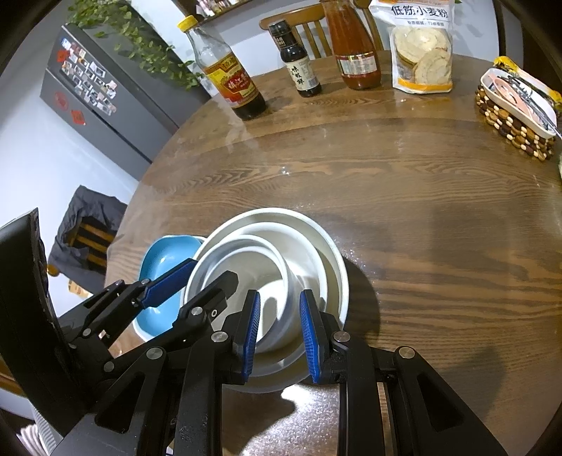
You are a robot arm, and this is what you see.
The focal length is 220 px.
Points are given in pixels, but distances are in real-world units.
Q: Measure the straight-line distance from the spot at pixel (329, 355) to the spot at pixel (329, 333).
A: That's roughly 14 millimetres.
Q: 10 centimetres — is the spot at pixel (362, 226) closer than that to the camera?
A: no
